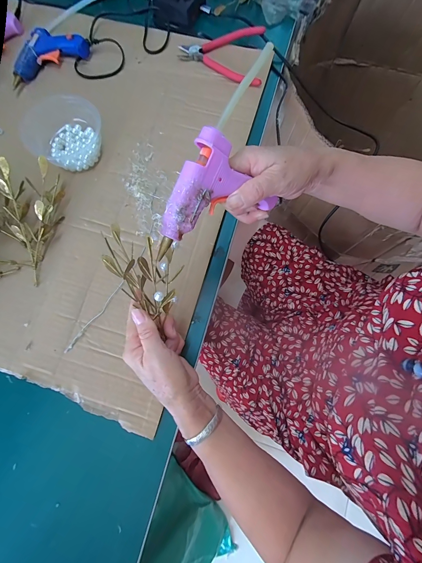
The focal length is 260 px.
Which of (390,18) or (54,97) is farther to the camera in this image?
(390,18)

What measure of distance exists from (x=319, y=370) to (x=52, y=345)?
1.191 feet

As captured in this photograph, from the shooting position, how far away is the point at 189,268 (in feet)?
1.22

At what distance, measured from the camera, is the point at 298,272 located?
0.51 metres

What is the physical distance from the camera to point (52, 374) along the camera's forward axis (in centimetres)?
34.1

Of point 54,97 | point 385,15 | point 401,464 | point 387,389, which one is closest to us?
point 401,464

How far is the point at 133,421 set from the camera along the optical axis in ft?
1.07

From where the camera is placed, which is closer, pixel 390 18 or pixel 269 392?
pixel 269 392

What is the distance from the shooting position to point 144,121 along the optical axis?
439 mm

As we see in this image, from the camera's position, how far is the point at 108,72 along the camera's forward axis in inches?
18.63

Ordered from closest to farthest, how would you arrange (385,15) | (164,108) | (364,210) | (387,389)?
(387,389)
(364,210)
(164,108)
(385,15)

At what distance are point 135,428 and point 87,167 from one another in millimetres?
390

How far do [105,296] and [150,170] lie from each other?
208mm

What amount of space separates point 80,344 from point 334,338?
345mm

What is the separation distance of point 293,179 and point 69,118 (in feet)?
1.23

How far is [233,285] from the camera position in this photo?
1158mm

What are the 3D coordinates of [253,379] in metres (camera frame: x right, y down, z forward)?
(0.072, 0.163, 0.437)

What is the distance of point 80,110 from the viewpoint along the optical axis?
0.41 metres

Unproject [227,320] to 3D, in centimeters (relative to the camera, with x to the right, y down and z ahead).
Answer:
(3.0, 7.2, 48.3)

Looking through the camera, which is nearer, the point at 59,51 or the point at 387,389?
the point at 387,389

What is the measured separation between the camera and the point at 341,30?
0.69 m

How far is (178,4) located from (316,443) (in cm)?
78.0

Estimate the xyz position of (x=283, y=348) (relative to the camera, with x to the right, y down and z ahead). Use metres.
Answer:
(0.126, 0.116, 0.453)
